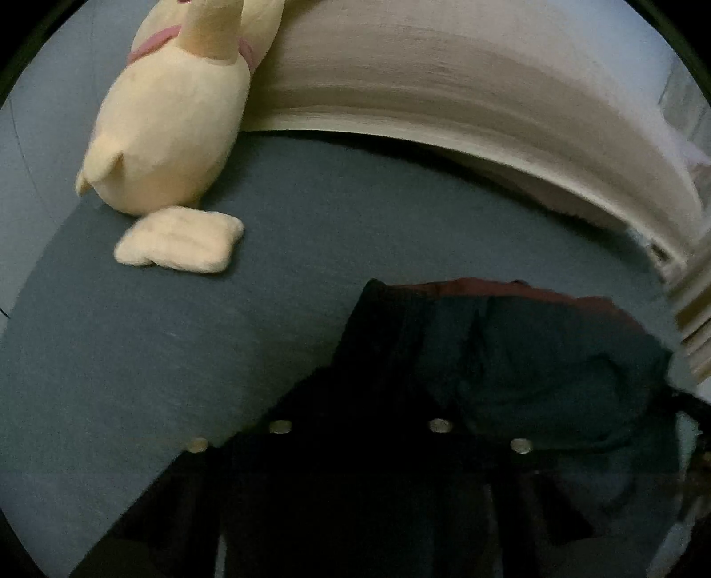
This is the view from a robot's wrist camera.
(1) Could you estimate how far the spot at pixel 184,161 is from the camera in centimetres? Answer in a sentence.
Solution: The photo places the spot at pixel 184,161 at a depth of 13.8 centimeters.
(2) What distance is there between the spot at pixel 260,82 and the spot at pixel 482,386 in centimetres? Answer in a sentence.
Solution: In the real scene, the spot at pixel 260,82 and the spot at pixel 482,386 are separated by 36.1 centimeters, point to point.
(3) Of the two, the spot at pixel 267,363 and the spot at pixel 260,82, which is closest to the camera? Answer in a sentence.
Solution: Of the spot at pixel 267,363 and the spot at pixel 260,82, the lower depth value goes to the spot at pixel 267,363.
(4) Tell me how far it is between the spot at pixel 184,161 and the spot at pixel 265,248. Measure in centimetres. Answer in a sentence.
Solution: The distance from the spot at pixel 184,161 to the spot at pixel 265,248 is 9.1 centimeters.
(5) Work out which of the spot at pixel 265,248 and the spot at pixel 534,226 is closer to the camera. Answer in a sentence.
Solution: Between the spot at pixel 534,226 and the spot at pixel 265,248, the nearer to the camera turns out to be the spot at pixel 265,248.
(6) Depth estimate for the spot at pixel 164,279, please. Measure in centimetres. Answer in a sentence.
Solution: Looking through the camera, the spot at pixel 164,279 is about 15.5 centimeters away.
(7) How much distance separates the camera from the spot at pixel 482,386 in centimetres? Answer in a sentence.
Solution: The estimated depth of the spot at pixel 482,386 from the camera is 14.6 centimeters.
(8) Next, the distance between the spot at pixel 164,279 and the spot at pixel 267,363. Measure in centimetres. Answer in a sentence.
Solution: The 3D distance between the spot at pixel 164,279 and the spot at pixel 267,363 comes to 9.7 centimeters.
